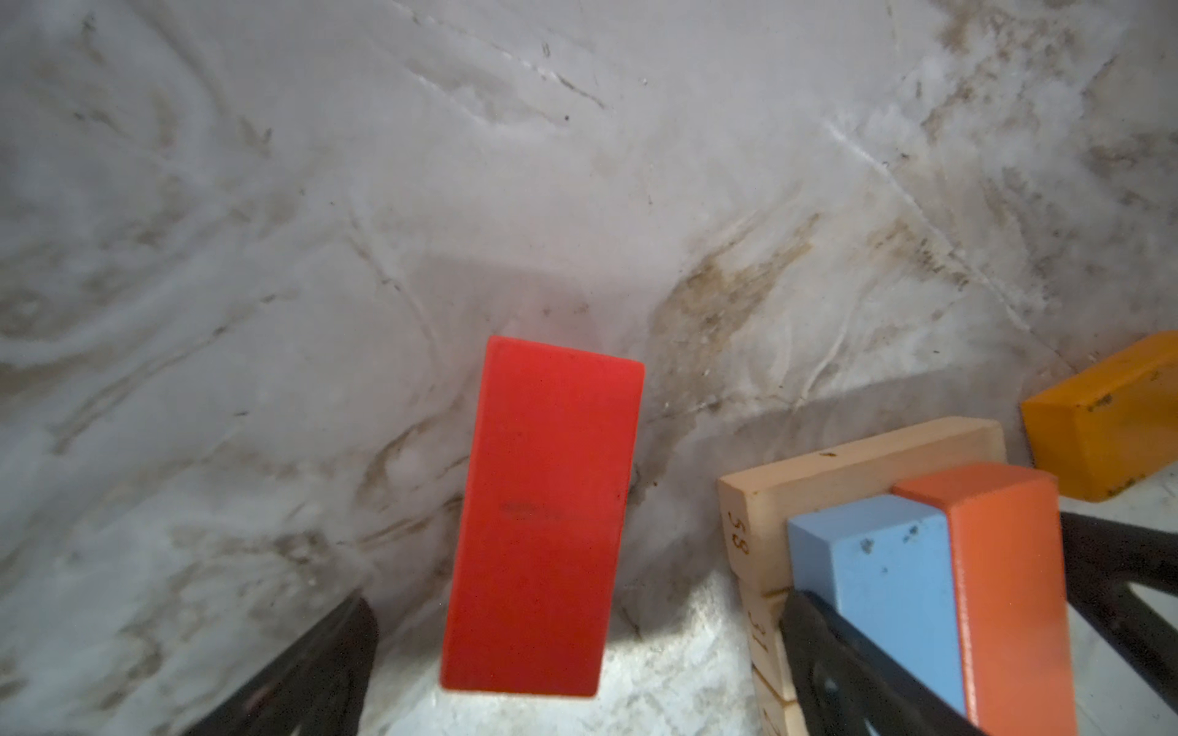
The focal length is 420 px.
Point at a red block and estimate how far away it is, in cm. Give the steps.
Pixel: (558, 400)
Edge pixels: (462, 510), (620, 534)
Size in the image = sqrt((620 - 462)^2 + (534 - 510)^2) = 160 px
Physical size ≈ 2.9 cm
Distance = focal length * physical size / size in the image = 420 * 2.9 / 160 = 7.6 cm
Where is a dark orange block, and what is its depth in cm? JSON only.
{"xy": [1000, 502], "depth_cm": 9.4}
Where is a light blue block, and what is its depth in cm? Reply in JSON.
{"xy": [869, 550], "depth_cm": 9.0}
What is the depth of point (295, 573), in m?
0.097
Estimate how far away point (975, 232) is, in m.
0.124
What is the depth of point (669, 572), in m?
0.112
